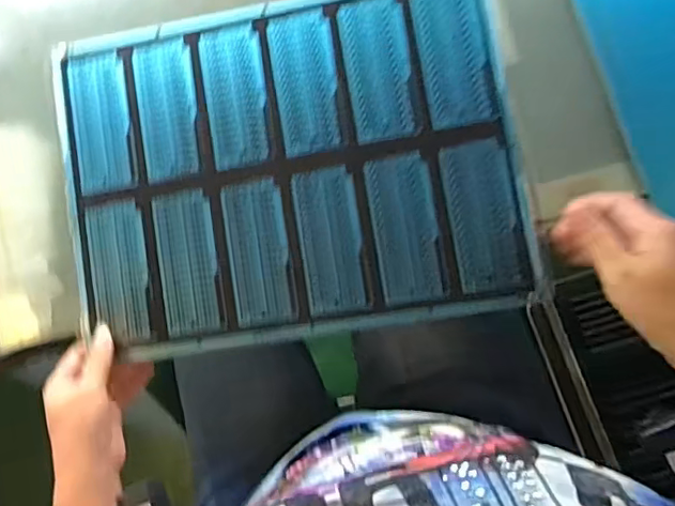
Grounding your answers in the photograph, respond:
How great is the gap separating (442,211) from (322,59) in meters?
0.172

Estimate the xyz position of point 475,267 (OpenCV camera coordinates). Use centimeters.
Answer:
(11.4, 1.3, 54.3)

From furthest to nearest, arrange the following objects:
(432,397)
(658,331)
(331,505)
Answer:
(432,397), (658,331), (331,505)

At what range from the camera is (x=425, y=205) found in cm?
54.6

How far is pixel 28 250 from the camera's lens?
546 millimetres

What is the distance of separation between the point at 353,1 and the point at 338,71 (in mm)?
64

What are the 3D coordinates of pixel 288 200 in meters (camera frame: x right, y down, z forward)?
(-0.045, -0.046, 0.548)

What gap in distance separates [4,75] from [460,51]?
16.69 inches

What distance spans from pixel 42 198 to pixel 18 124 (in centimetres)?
7.6

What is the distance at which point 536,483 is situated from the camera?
29.6cm

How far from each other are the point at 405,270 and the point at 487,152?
0.395 feet

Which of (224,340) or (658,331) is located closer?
(658,331)

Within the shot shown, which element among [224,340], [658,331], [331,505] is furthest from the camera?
[224,340]

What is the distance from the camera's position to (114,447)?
494 mm

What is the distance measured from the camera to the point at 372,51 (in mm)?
561

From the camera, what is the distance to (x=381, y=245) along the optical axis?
543 mm

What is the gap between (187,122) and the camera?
554mm

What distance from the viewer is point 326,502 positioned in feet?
1.005

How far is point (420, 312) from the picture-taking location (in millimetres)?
538

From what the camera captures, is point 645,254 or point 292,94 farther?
point 292,94

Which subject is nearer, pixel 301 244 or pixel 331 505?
pixel 331 505

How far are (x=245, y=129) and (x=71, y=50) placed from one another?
0.606 feet

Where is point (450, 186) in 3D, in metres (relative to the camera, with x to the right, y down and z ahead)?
(0.094, -0.056, 0.549)
